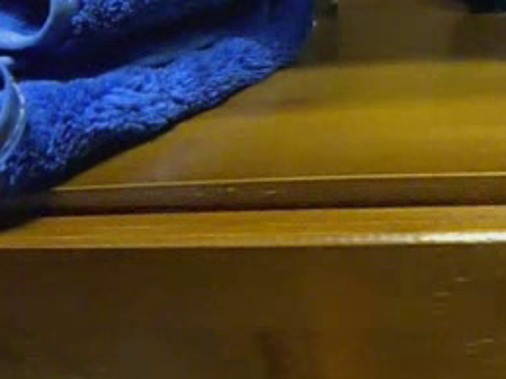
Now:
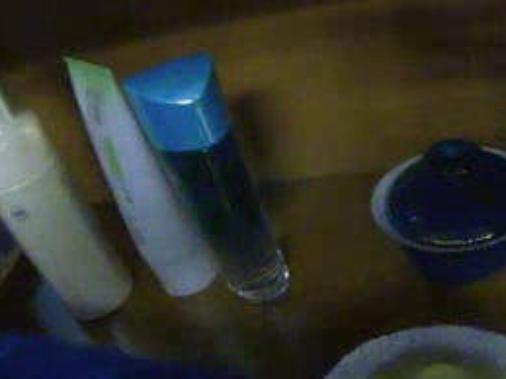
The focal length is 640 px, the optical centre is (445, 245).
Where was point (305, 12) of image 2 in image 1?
out of view
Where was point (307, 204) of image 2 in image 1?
[356, 7]
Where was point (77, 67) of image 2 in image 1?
out of view
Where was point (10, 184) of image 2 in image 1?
out of view
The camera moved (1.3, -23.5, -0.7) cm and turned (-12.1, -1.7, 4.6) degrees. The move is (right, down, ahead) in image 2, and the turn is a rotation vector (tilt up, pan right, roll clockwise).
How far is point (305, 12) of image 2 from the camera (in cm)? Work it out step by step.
Same point in image 1: out of view, so can't triangulate
Depth by eye ≈ 31.2 cm
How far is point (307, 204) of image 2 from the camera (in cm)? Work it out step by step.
Same point in image 1: (356, 7)
Lens distortion: too large to triangulate
Depth by eye ≈ 36.9 cm
